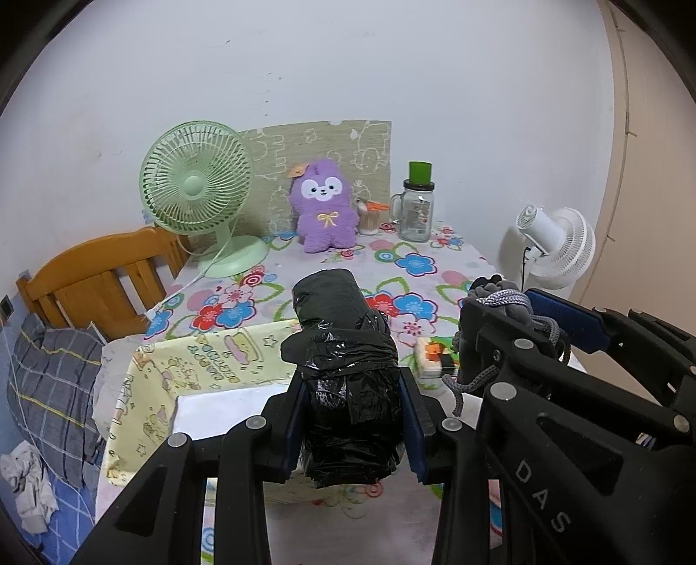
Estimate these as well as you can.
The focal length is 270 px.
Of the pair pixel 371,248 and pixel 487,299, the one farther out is pixel 371,248.
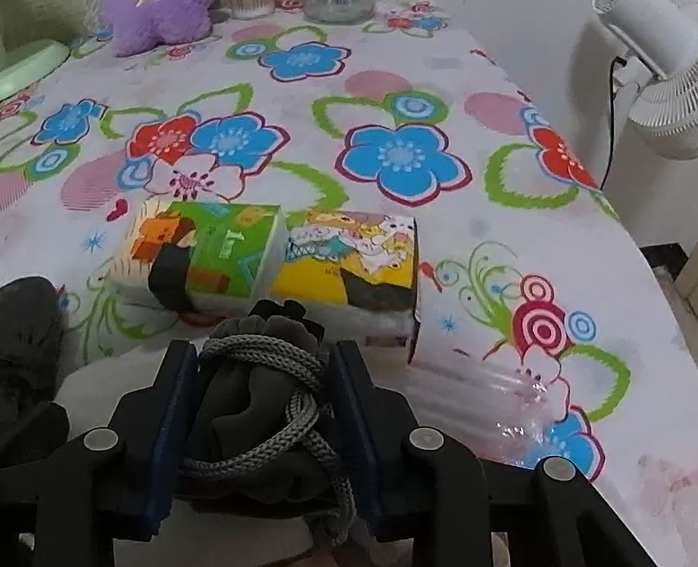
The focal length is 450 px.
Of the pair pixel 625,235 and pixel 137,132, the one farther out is pixel 137,132.
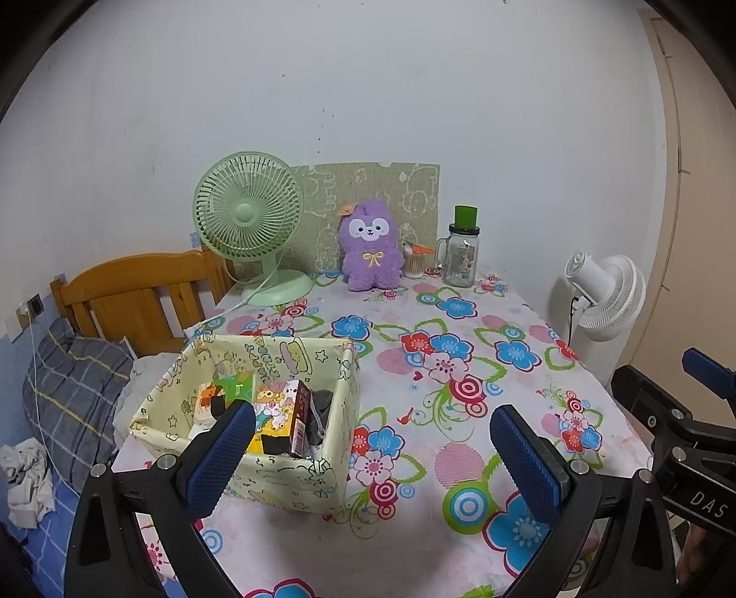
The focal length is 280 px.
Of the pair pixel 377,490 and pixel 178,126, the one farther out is pixel 178,126.
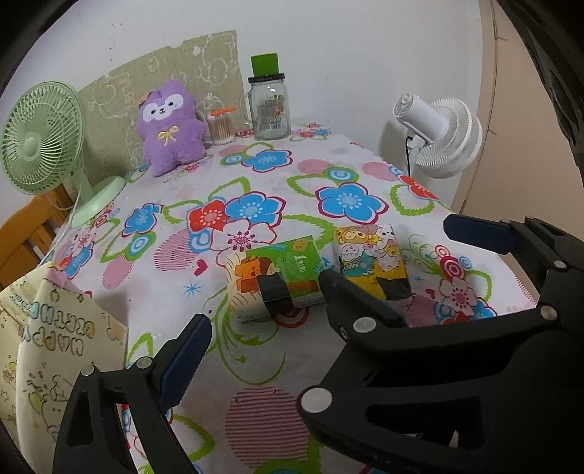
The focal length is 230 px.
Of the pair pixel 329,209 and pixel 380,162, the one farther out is pixel 380,162.
